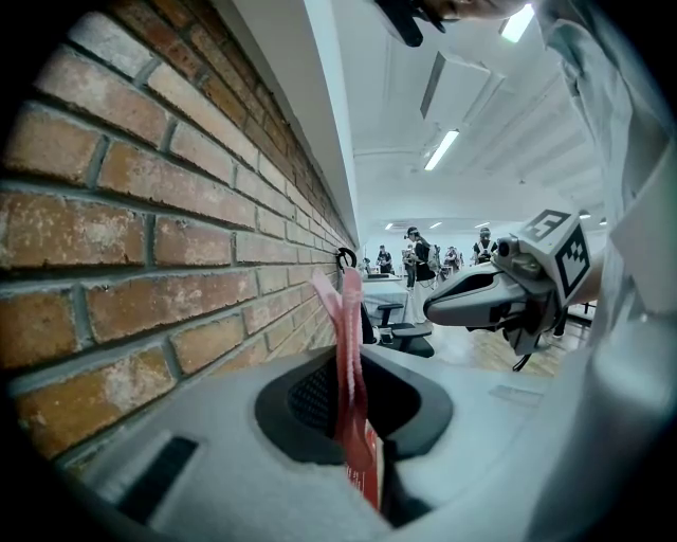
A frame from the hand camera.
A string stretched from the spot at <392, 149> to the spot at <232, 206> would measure 3.09 metres.
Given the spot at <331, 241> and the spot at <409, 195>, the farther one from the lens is the spot at <409, 195>.
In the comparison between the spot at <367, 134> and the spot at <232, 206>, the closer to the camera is the spot at <232, 206>.
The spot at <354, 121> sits 1.80 metres from the camera.
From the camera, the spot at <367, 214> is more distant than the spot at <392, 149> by 1.45 metres.
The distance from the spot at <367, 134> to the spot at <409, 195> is 1.87 metres.
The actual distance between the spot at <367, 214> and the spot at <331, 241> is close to 3.11 metres.
